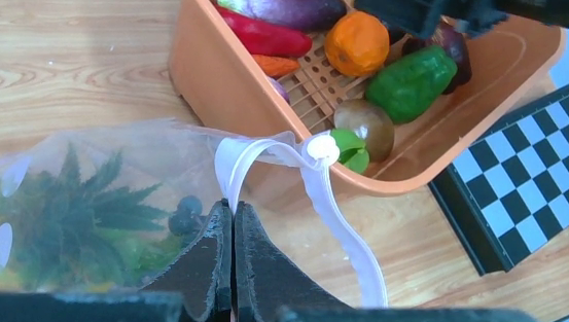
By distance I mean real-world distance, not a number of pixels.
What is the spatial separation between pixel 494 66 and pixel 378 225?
0.766 ft

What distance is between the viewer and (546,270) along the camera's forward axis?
60.1 centimetres

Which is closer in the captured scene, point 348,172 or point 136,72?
point 348,172

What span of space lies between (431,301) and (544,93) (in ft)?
1.39

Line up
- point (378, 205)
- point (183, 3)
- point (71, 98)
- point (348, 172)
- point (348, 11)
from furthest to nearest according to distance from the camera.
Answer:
point (348, 11) > point (378, 205) > point (71, 98) > point (183, 3) > point (348, 172)

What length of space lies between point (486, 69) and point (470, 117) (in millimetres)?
142

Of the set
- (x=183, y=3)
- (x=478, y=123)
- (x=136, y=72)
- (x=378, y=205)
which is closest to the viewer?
(x=183, y=3)

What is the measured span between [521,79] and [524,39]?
8.8 cm

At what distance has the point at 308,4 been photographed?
0.51 metres

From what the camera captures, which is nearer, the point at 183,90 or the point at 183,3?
the point at 183,3

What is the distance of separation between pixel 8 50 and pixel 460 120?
454 mm

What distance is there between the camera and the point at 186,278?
8.4cm

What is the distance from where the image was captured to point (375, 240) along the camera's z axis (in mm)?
508

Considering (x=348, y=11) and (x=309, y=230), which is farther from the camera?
(x=348, y=11)

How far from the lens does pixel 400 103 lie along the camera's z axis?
0.51 metres

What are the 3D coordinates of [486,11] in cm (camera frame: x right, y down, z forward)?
(14.4, -10.7, 33.4)

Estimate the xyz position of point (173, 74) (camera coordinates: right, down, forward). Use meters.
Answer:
(-0.111, -0.086, 0.434)

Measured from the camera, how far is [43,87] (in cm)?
41.0

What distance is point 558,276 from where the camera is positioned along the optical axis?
0.60m

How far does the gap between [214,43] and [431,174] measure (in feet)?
0.62

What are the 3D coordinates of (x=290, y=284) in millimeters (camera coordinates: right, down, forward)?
(1, 23, 84)

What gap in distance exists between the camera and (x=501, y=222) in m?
0.55

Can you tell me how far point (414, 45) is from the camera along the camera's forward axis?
546 mm
